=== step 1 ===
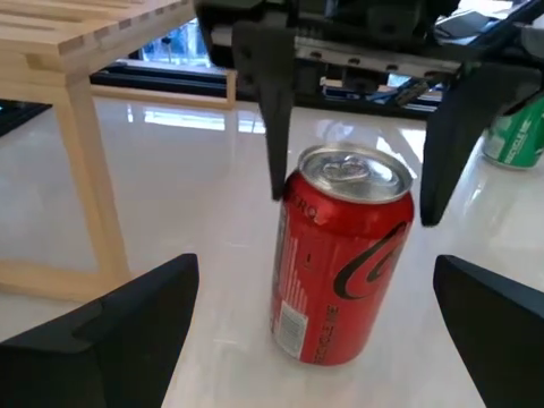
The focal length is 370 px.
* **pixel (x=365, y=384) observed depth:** 21.6 cm
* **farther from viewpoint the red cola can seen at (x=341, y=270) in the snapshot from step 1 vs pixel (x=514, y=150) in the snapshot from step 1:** pixel (x=514, y=150) in the snapshot from step 1
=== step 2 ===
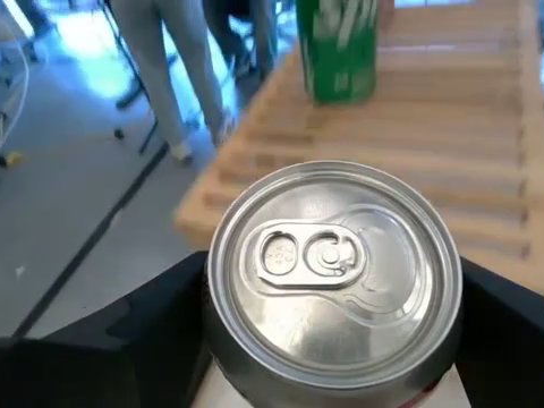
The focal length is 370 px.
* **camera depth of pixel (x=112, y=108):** 265.3 cm
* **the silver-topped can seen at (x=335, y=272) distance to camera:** 7.8 cm
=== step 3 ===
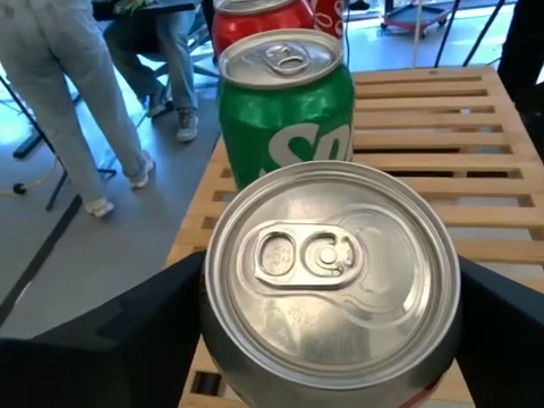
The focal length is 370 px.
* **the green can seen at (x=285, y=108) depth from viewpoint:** 14.6 cm
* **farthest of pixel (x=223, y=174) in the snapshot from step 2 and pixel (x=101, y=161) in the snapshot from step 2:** pixel (x=101, y=161) in the snapshot from step 2
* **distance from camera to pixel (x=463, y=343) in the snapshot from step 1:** 9.0 cm
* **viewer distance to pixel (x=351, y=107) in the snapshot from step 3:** 15.8 cm
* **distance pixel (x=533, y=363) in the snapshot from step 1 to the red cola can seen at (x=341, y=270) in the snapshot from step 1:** 10.0 cm
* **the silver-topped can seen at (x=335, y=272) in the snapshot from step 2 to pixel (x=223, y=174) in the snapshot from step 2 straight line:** 23.1 cm
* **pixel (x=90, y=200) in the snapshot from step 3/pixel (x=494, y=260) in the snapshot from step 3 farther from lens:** pixel (x=90, y=200) in the snapshot from step 3
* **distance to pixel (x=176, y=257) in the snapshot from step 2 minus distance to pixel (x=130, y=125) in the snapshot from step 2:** -85.7 cm
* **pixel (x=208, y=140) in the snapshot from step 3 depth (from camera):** 208.7 cm
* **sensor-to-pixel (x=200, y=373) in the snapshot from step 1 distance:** 21.4 cm
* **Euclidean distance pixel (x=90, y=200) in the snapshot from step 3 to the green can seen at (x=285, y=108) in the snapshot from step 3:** 179.4 cm
